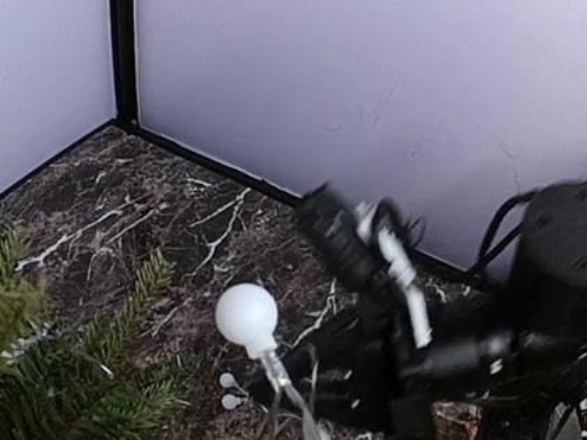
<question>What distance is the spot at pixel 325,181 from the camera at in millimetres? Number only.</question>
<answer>732</answer>
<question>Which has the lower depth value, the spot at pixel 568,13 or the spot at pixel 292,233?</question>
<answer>spot at pixel 568,13</answer>
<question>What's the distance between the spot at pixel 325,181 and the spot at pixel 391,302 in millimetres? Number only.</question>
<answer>499</answer>
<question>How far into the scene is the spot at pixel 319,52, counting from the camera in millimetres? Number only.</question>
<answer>609</answer>
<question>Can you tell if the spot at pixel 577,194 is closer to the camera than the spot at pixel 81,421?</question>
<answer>no</answer>
